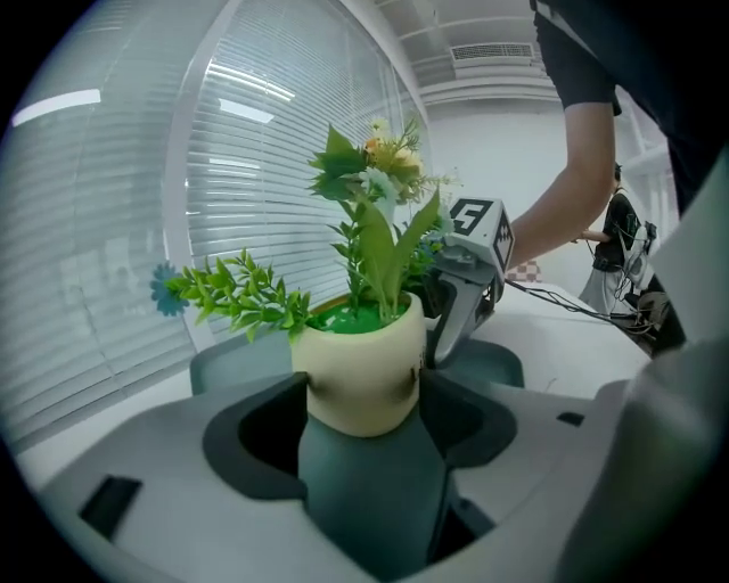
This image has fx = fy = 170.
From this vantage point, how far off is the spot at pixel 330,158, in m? 0.214 m
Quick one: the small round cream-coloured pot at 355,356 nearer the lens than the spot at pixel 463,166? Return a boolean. True
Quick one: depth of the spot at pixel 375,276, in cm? 10.6 cm
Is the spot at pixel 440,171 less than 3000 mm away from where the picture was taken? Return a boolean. True
